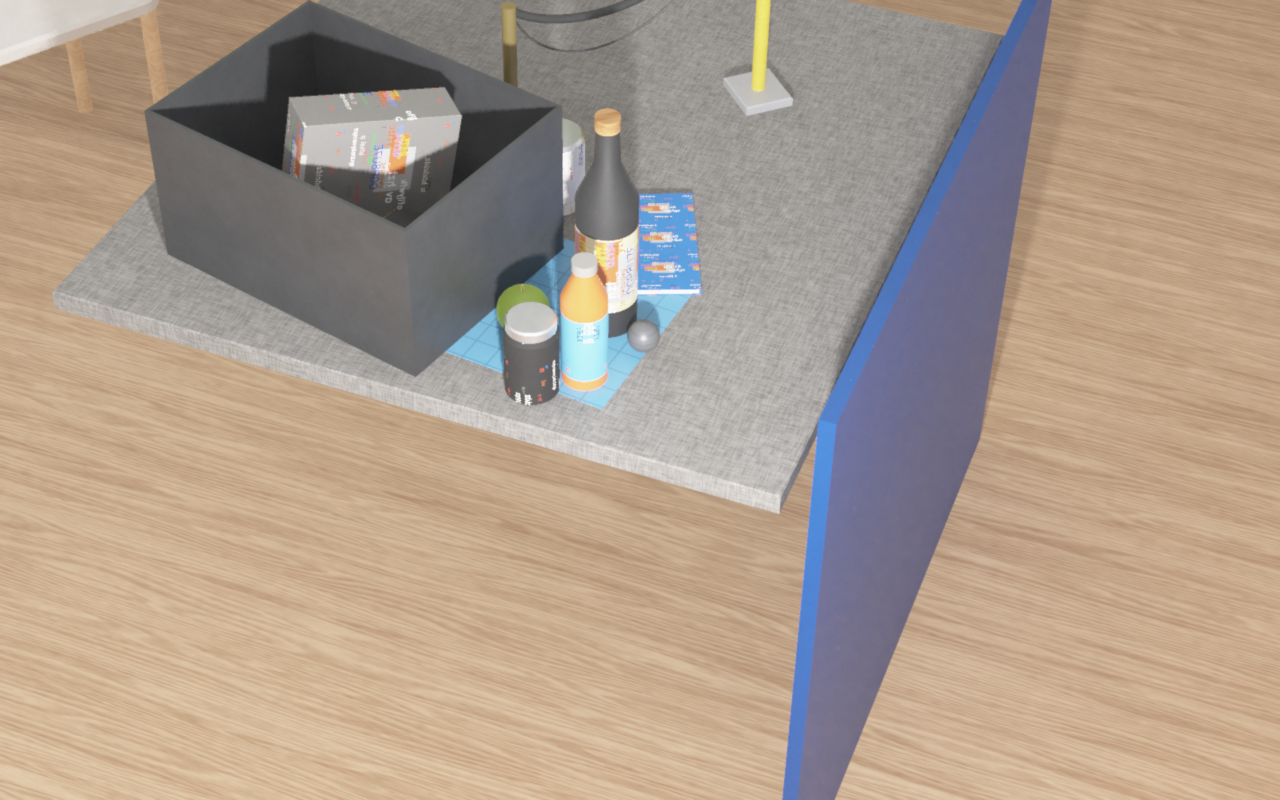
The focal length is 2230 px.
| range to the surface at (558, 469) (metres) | 3.67 |
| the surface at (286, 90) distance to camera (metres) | 2.88 |
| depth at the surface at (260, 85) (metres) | 2.83 |
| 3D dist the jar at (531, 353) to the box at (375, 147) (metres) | 0.33 |
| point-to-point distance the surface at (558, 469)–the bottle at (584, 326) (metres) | 1.12 |
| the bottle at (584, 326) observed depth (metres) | 2.57 |
